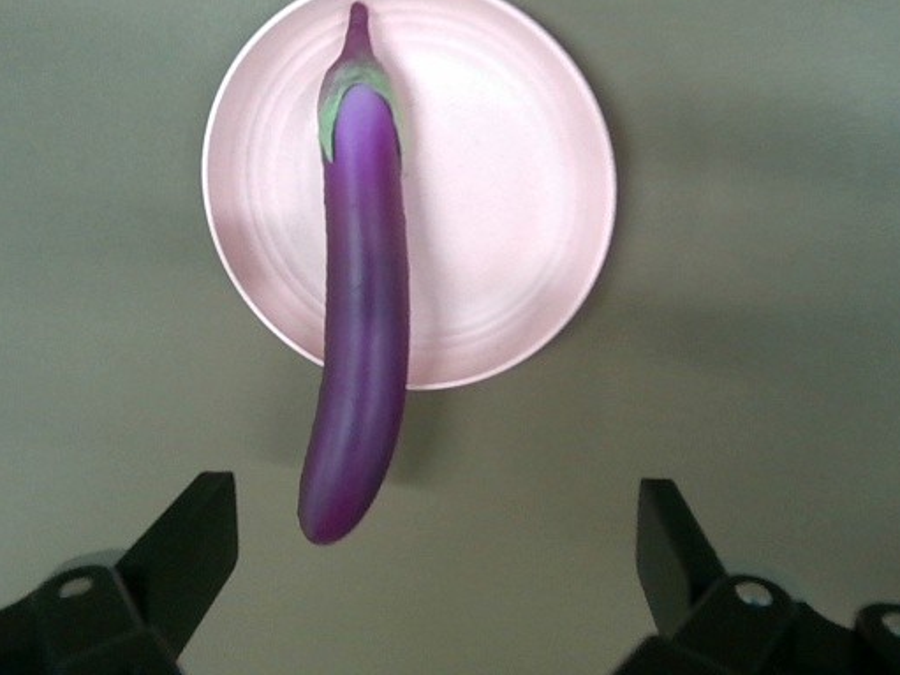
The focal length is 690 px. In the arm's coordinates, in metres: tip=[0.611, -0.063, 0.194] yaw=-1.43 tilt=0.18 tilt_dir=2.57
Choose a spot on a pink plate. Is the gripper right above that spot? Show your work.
Pink plate: at (511, 182)
Going straight down, the gripper lands at: (505, 298)
Error right in the picture ≈ 0.004 m
Error up in the picture ≈ 0.059 m
Picture right, in the arm's axes = (cos(yaw), sin(yaw)) = (cos(-1.43), sin(-1.43)) = (0.140, -0.990)
Picture up, in the arm's axes = (-sin(yaw), cos(yaw)) = (0.990, 0.140)
Move = error right × picture right + error up × picture up = 0.004 × (0.140, -0.990) + 0.059 × (0.990, 0.140) = (0.059, 0.004) m
New position = tip + move = (0.611, -0.063) + (0.059, 0.004) = (0.670, -0.059) m
Distance to move = √(0.059² + 0.004²) = 0.059 m
Lined up (within 0.02 m)? 0.059 ≥ 0.02, so no
